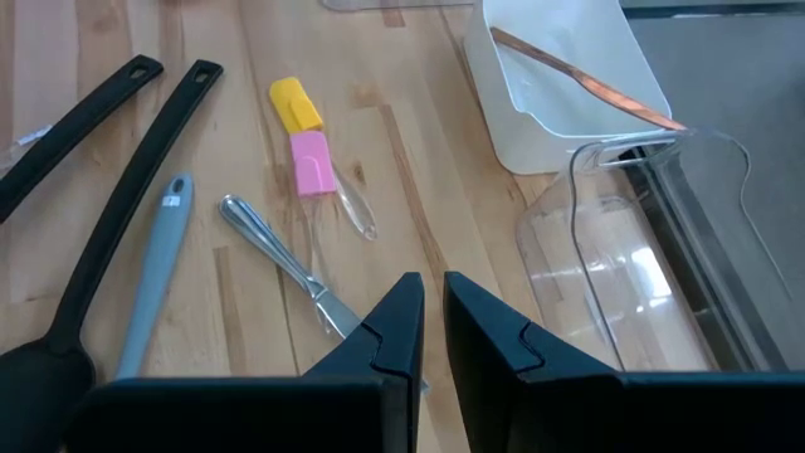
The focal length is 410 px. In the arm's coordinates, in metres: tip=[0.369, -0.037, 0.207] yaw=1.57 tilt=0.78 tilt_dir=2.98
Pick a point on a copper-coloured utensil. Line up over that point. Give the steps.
Copper-coloured utensil: pixel (585, 77)
Spot straight below the gripper: (370, 361)
Gap right in the image ≈ 0.194 m
Gap up in the image ≈ 0.255 m
Image right, in the arm's axes = (cos(yaw), sin(yaw)) = (cos(1.57), sin(1.57)) = (0.001, 1.000)
Image up, in the arm's axes = (-sin(yaw), cos(yaw)) = (-1.000, 0.001)
Move = gap right * image right + gap up * image up = 0.194 * (0.001, 1.000) + 0.255 * (-1.000, 0.001) = (-0.255, 0.194) m
Target = tip + move = (0.369, -0.037) + (-0.255, 0.194) = (0.114, 0.157) m
Distance to move = sqrt((-0.255)^2 + 0.194^2) = 0.320 m
Lined up before the move (within 0.02 m)? 0.320 >= 0.02, so no
